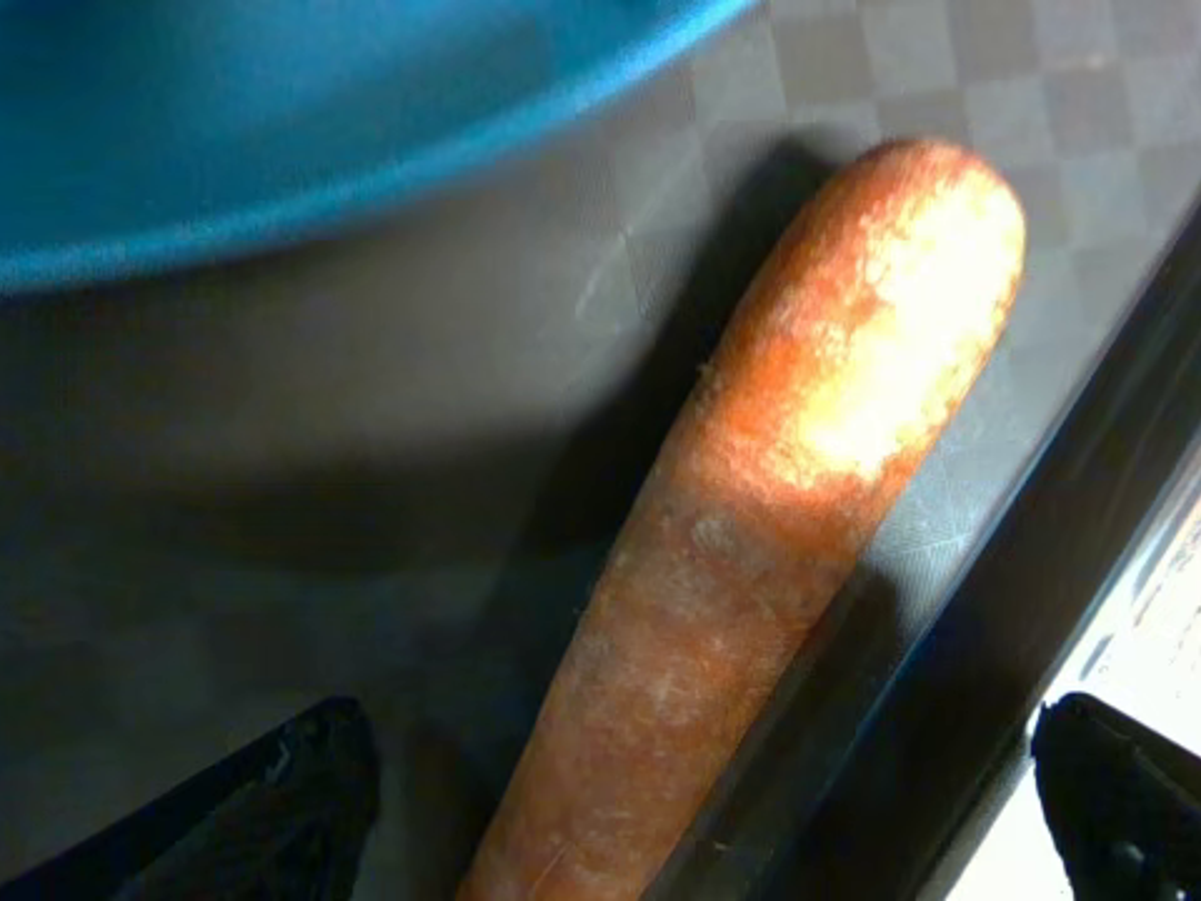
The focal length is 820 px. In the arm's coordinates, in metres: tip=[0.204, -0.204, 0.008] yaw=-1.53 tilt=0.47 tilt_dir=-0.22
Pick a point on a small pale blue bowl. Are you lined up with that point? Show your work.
Small pale blue bowl: at (141, 136)
Spot straight below the gripper: (693, 739)
Gap right in the image ≈ -0.067 m
Gap up in the image ≈ 0.072 m
Image right, in the arm's axes = (cos(yaw), sin(yaw)) = (cos(-1.53), sin(-1.53)) = (0.041, -0.999)
Image up, in the arm's axes = (-sin(yaw), cos(yaw)) = (0.999, 0.041)
Move = gap right · image right + gap up · image up = -0.067 · (0.041, -0.999) + 0.072 · (0.999, 0.041) = (0.069, 0.070) m
Target = tip + move = (0.204, -0.204) + (0.069, 0.070) = (0.273, -0.134) m
Distance to move = √(0.069² + 0.070²) = 0.098 m
Lined up (within 0.02 m)? 0.098 ≥ 0.02, so no
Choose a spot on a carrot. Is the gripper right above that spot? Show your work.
Carrot: at (864, 326)
Spot straight below the gripper: (693, 739)
Gap right in the image ≈ 0.016 m
Gap up in the image ≈ 0.047 m
Image right, in the arm's axes = (cos(yaw), sin(yaw)) = (cos(-1.53), sin(-1.53)) = (0.041, -0.999)
Image up, in the arm's axes = (-sin(yaw), cos(yaw)) = (0.999, 0.041)
Move = gap right · image right + gap up · image up = 0.016 · (0.041, -0.999) + 0.047 · (0.999, 0.041) = (0.048, -0.014) m
Target = tip + move = (0.204, -0.204) + (0.048, -0.014) = (0.252, -0.218) m
Distance to move = √(0.048² + (-0.014)²) = 0.050 m
Lined up (within 0.02 m)? 0.050 ≥ 0.02, so no
